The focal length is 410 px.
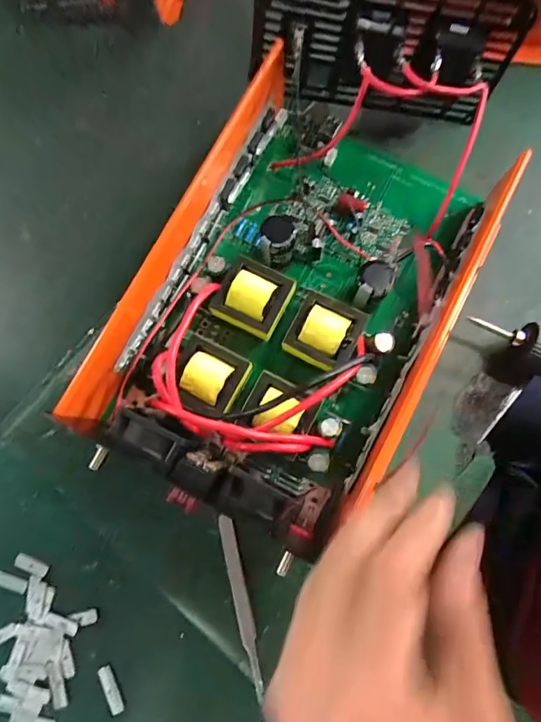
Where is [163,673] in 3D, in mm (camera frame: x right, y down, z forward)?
(-75, 221, 281)

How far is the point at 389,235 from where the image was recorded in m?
0.32

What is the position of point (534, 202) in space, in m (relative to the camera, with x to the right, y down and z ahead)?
(0.214, -0.127, 0.331)

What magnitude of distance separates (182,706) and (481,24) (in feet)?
1.67

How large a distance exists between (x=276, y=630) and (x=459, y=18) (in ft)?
1.43

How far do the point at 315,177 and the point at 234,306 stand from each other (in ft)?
0.44

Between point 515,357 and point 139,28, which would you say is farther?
point 139,28

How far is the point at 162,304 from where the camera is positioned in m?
0.30

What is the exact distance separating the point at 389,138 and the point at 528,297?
18.4 centimetres

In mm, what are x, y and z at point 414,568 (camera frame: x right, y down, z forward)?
(51, 74, 141)

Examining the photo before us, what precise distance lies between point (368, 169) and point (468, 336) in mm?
153

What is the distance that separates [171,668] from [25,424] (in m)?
0.21

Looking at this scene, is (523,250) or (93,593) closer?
(93,593)

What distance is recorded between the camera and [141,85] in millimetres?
461

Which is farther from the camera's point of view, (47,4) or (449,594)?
(47,4)

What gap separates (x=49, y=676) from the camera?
0.927ft

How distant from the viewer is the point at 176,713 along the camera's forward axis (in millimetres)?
275

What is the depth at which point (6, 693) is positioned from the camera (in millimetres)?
281

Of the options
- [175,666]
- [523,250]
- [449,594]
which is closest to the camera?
[449,594]

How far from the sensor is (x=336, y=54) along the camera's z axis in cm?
30.7

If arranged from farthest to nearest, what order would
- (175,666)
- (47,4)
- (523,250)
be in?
1. (47,4)
2. (523,250)
3. (175,666)

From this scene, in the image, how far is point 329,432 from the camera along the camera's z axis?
0.27 meters

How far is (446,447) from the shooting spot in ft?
0.98
